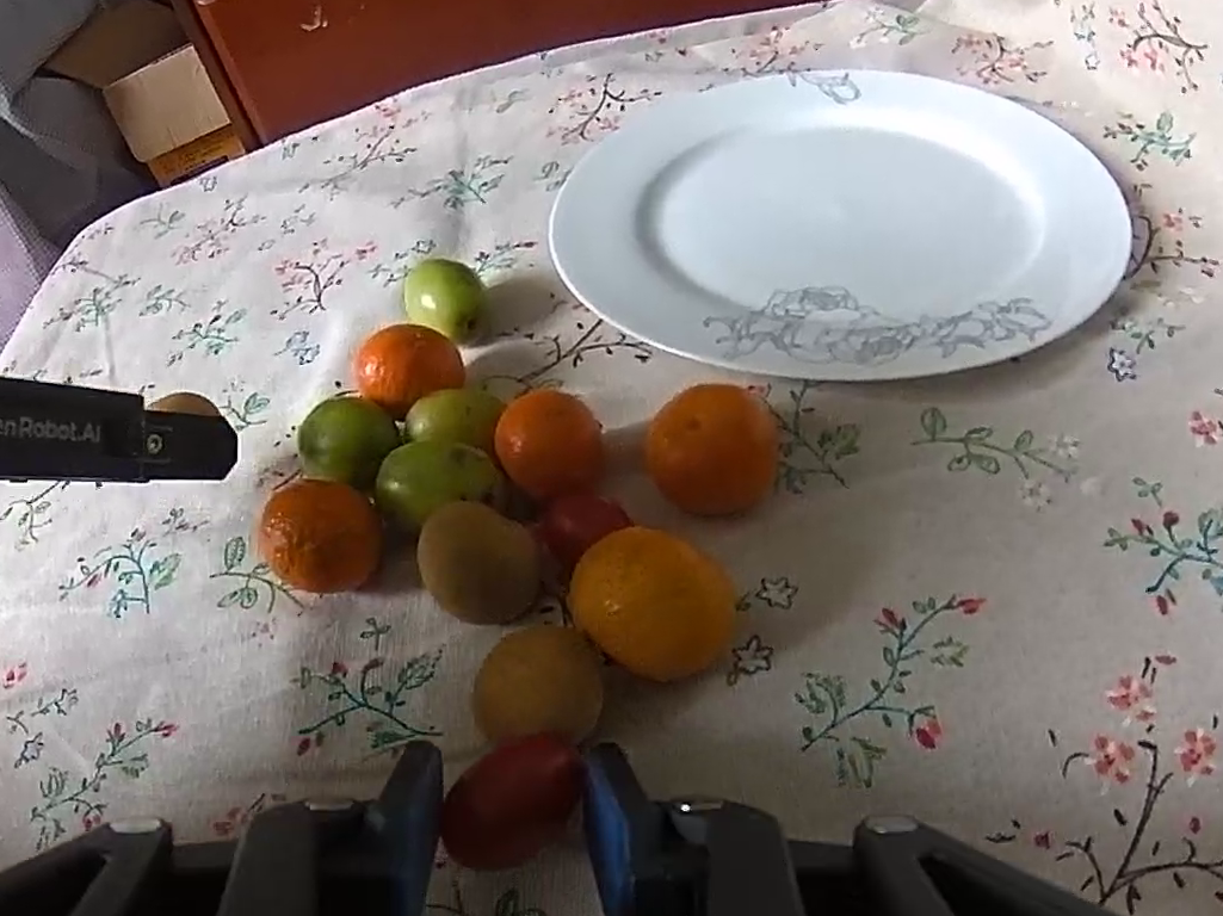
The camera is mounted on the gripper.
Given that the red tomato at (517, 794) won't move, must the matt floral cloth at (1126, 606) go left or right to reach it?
left
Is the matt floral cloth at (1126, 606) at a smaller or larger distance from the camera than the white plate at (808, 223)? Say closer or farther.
closer
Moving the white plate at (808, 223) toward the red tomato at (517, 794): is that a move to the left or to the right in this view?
left
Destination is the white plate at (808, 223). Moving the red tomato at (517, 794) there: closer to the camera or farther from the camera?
farther
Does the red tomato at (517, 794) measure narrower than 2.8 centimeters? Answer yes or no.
Yes
